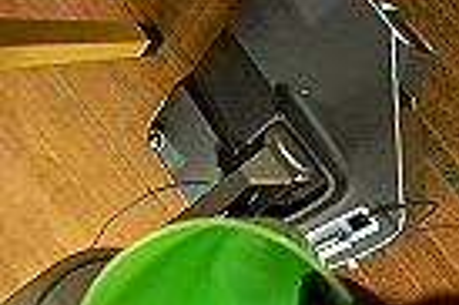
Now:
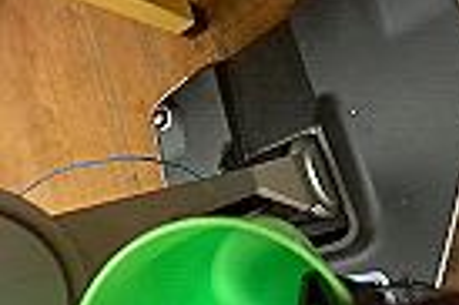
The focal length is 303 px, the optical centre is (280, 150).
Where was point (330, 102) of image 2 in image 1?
[284, 90]
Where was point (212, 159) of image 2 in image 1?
[209, 162]
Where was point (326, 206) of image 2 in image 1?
[305, 173]
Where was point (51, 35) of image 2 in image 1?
[20, 88]
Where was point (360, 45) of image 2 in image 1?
[292, 38]
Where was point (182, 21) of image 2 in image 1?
[138, 46]
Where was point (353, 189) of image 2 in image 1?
[322, 153]
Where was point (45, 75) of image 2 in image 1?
[31, 127]
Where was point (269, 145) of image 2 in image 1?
[251, 136]
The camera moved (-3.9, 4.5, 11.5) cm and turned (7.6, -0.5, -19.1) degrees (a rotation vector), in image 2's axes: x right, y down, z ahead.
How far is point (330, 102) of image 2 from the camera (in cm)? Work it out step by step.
In image 1: (284, 90)
Lens distortion: small
Without the rotation = (284, 90) rotated by (-7.6, 0.5, 19.1) degrees = (299, 135)
Shift in y = 135 - 102 = 33 px
Pixels from centre = 135 - 150 = -15 px
Depth = (focal length * move down - pixels from centre * move ahead) / shift = (303 * 4.5 - (-15) * 11.5) / 33 = (1363.5 - (-172.5)) / 33 = 1536 / 33 = 46.5 cm
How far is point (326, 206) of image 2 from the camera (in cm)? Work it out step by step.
In image 1: (305, 173)
Lens distortion: small
Without the rotation = (305, 173) rotated by (-7.6, 0.5, 19.1) degrees = (292, 221)
Shift in x = 292 - 326 = -34 px
Pixels from centre = 292 - 280 = 12 px
Depth = (focal length * move right - pixels from centre * move ahead) / shift = (303 * (-3.9) - 12 * 11.5) / (-34) = (-1181.7 - 138) / (-34) = -1319.7 / (-34) = 38.8 cm
